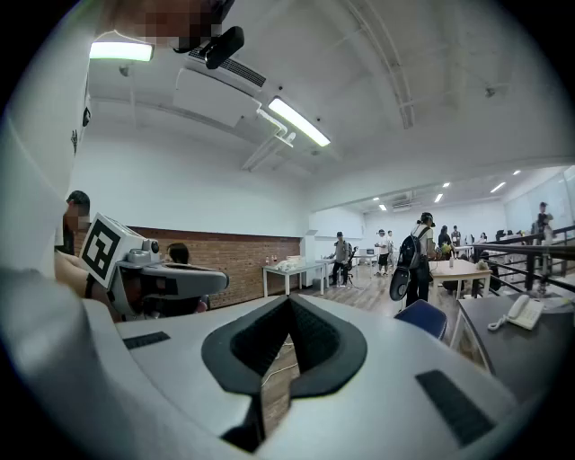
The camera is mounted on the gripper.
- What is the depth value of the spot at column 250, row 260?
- It's 271 cm away.
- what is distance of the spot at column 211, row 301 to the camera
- Depth: 207 cm.
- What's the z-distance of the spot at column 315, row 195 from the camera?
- It's roughly 357 cm from the lens.
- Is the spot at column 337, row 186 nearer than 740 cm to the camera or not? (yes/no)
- yes
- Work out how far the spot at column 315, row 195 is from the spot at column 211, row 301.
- ~342 cm
